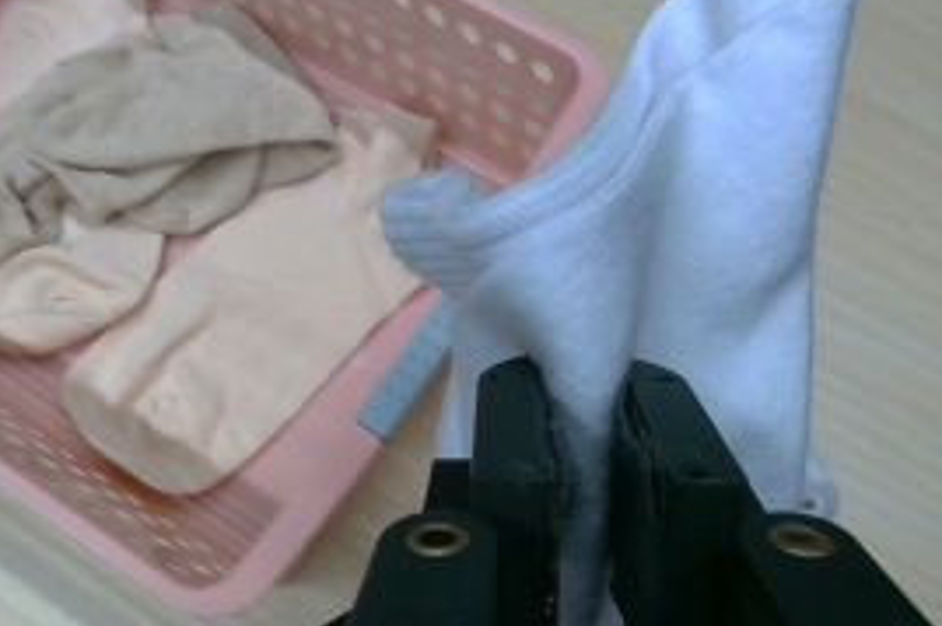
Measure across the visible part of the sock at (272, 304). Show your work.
Real size: about 16.3 cm
Opposite edges: (114, 455), (421, 164)
Size in the image = sqrt((421 - 114)^2 + (455 - 164)^2) = 423 px
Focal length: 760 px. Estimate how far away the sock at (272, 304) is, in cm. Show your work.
Distance from the camera = focal length * real size / size in the image = 760 * 16.3 / 423 = 29.3 cm
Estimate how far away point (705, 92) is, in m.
0.091
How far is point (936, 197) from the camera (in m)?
0.334
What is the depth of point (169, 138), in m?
0.298
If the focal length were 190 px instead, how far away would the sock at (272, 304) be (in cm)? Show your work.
Distance from the camera = focal length * real size / size in the image = 190 * 16.3 / 423 = 7.3 cm
